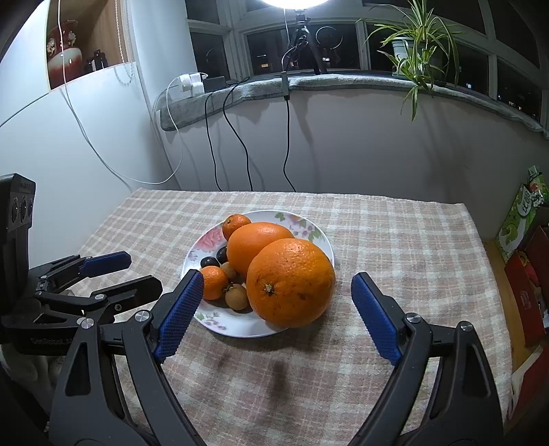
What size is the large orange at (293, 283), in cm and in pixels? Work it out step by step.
Real size ≈ 6.9 cm
Edge pixels: (246, 283), (335, 283)
Size in the image = 335 − 246 = 89 px
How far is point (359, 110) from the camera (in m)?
0.400
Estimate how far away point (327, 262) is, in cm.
15.5
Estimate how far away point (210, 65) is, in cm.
95.3
